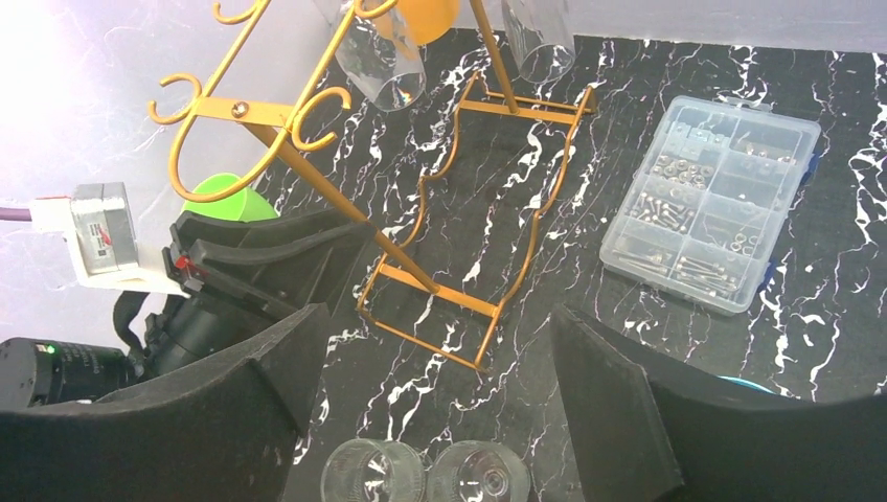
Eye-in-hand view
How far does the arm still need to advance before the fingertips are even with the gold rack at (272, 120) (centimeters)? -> It's 11.1 cm.
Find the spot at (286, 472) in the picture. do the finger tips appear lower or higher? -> In the picture, the finger tips appear higher than the spot at (286, 472).
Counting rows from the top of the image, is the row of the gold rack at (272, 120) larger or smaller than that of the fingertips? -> The row number is smaller for the gold rack at (272, 120).
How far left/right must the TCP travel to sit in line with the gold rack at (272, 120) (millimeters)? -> 75 mm to the left or so.
